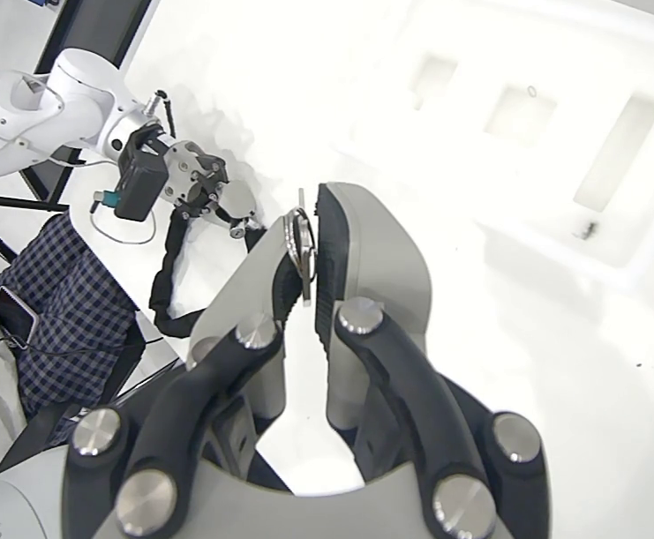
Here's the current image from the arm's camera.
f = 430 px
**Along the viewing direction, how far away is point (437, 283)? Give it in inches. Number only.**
17.0

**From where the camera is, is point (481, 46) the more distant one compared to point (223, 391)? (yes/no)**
Yes.

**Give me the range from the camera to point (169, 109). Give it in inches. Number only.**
20.8

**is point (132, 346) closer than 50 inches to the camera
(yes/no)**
Yes.

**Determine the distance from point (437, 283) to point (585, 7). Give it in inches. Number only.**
11.0

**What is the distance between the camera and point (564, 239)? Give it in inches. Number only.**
13.7

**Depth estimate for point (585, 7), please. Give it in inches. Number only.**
12.6

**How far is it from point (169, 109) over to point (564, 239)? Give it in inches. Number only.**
19.0

